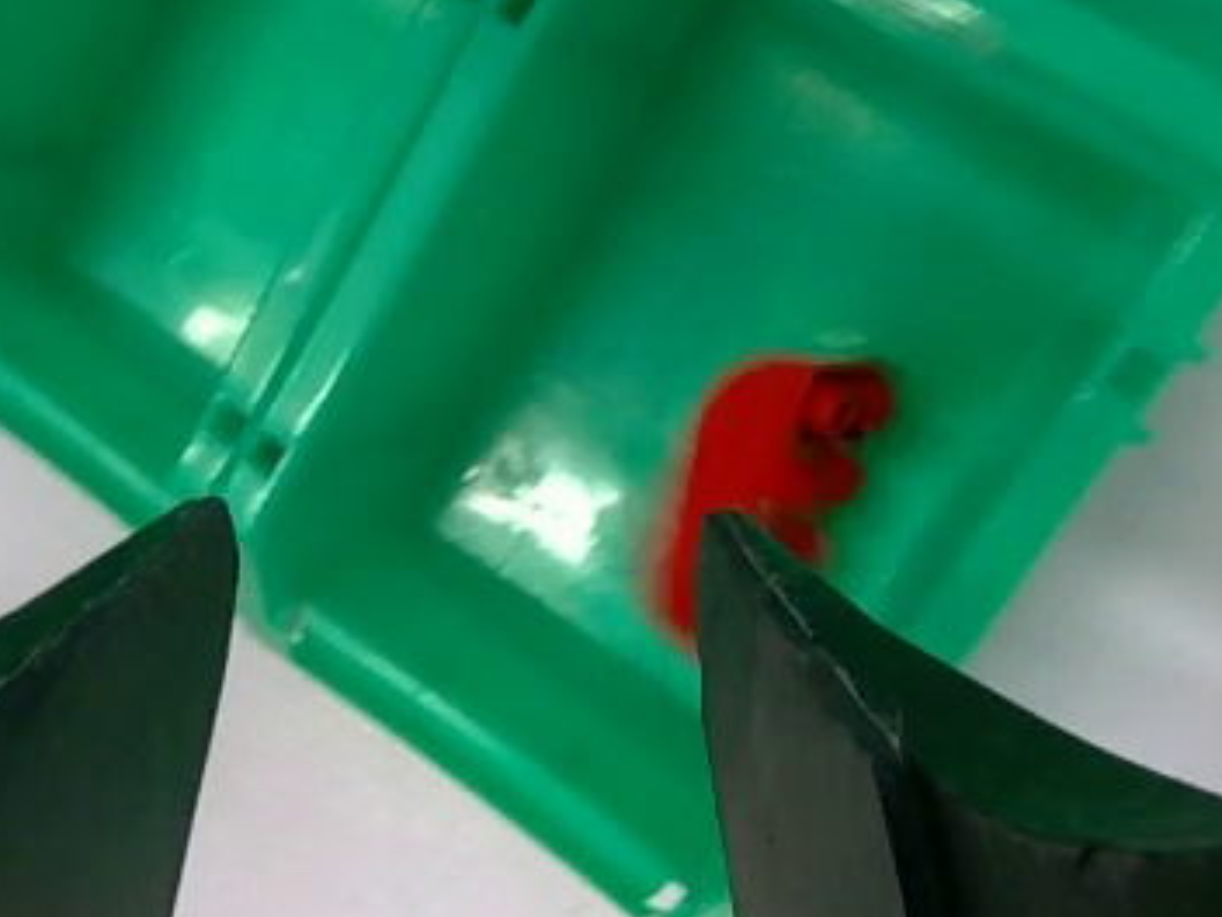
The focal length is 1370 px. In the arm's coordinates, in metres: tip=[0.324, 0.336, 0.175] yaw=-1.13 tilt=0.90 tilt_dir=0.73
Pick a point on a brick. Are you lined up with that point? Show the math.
Brick: at (765, 474)
Where the gripper would land if it went straight down: (702, 449)
Error right in the image ~ 0.014 m
Error up in the image ~ -0.004 m
Image right, in the arm's axes = (cos(yaw), sin(yaw)) = (cos(-1.13), sin(-1.13)) = (0.427, -0.904)
Image up, in the arm's axes = (-sin(yaw), cos(yaw)) = (0.904, 0.427)
Move = error right * image right + error up * image up = 0.014 * (0.427, -0.904) + (-0.004) * (0.904, 0.427) = (0.002, -0.014) m
Target = tip + move = (0.324, 0.336) + (0.002, -0.014) = (0.326, 0.322) m
Distance to move = sqrt(0.002**2 + (-0.014)**2) = 0.014 m
Lined up (within 0.02 m)? 0.014 < 0.02, so yes
